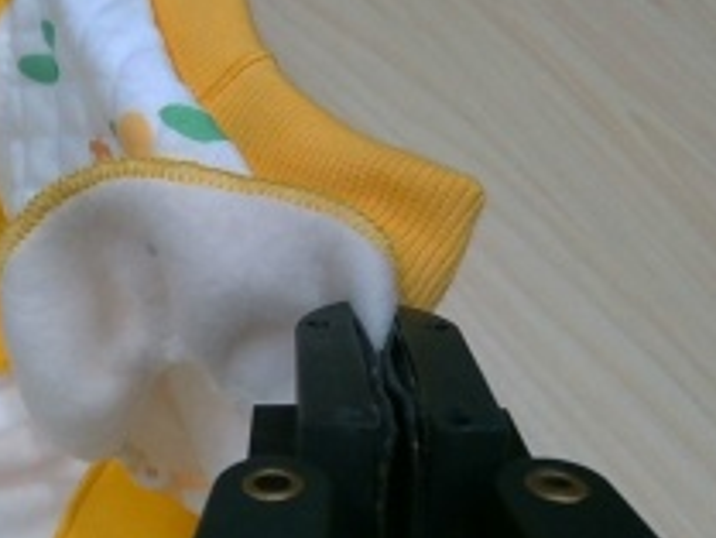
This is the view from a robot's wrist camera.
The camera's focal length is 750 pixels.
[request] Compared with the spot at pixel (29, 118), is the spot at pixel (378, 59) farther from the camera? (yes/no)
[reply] yes
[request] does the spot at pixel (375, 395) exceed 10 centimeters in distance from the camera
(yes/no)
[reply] no
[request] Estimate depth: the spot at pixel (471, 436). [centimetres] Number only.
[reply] 7.3
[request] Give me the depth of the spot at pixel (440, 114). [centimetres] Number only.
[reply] 27.4
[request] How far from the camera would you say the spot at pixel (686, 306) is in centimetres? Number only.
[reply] 24.8
